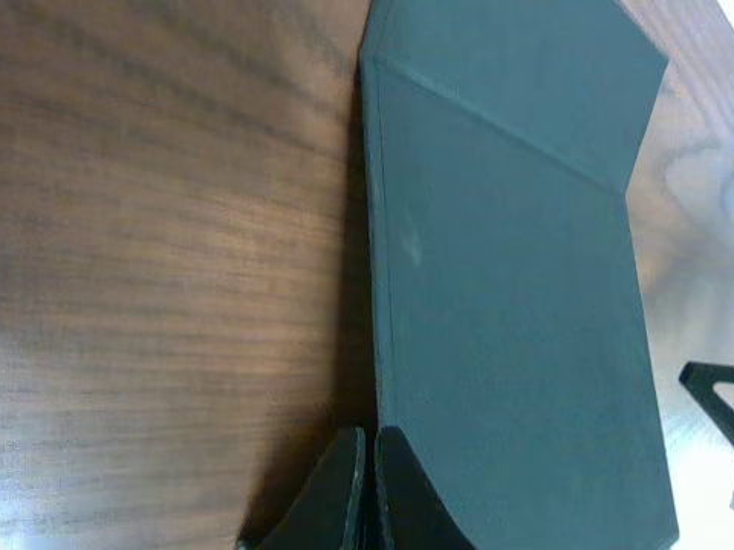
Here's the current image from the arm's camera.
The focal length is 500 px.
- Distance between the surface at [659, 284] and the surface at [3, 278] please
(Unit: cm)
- Straight line: 38.6 centimetres.
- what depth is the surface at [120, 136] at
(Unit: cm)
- Estimated at 11.5 centimetres.
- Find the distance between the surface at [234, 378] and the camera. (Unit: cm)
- 15.2 centimetres or so.
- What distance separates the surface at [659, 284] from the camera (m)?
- 0.359 metres from the camera.
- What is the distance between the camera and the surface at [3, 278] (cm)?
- Maybe 10.8 centimetres.
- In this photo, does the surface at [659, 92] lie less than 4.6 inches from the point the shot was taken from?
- no
